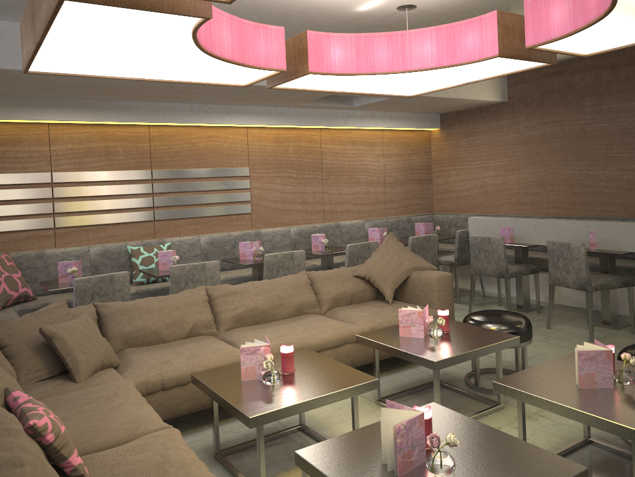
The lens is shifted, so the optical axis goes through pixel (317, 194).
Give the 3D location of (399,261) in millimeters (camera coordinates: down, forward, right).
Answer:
(502, 4143, 621)

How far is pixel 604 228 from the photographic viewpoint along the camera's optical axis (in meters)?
4.57

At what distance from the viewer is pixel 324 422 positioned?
9.95 ft

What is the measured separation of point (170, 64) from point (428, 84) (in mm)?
1641

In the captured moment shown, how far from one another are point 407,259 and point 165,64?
2.38 m

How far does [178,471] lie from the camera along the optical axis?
1.82 metres

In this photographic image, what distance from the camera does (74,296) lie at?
3.67 m

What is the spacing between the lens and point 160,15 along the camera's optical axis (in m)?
1.84

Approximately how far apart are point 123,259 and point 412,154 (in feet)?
13.0

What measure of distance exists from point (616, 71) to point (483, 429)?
15.2ft

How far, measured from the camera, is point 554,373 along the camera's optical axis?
8.11 ft

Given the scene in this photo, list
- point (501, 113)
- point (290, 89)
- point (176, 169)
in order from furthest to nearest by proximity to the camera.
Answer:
point (501, 113) > point (176, 169) > point (290, 89)

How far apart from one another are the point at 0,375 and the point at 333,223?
4573 millimetres

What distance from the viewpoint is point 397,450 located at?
65.6 inches

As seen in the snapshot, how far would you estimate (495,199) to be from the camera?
669 centimetres

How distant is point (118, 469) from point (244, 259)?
10.5 ft

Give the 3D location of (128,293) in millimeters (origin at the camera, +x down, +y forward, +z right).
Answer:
(699, 3907, -1346)

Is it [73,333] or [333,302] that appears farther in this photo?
[333,302]

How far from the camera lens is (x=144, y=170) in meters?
5.40

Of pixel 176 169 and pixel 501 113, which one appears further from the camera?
pixel 501 113

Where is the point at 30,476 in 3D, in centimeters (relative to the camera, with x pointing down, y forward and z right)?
(69, 135, -70)

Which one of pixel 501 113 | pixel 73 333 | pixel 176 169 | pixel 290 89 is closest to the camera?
pixel 73 333
